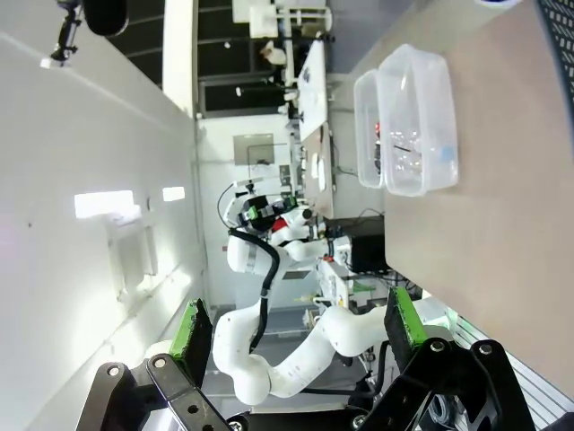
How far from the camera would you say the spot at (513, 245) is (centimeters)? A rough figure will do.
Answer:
47 cm.
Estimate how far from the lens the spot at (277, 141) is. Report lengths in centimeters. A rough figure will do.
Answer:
524 cm.
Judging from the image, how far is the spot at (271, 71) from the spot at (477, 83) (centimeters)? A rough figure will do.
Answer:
518 cm.
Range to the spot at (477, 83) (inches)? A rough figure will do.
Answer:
20 in.
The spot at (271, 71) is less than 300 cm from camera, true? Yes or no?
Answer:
No.
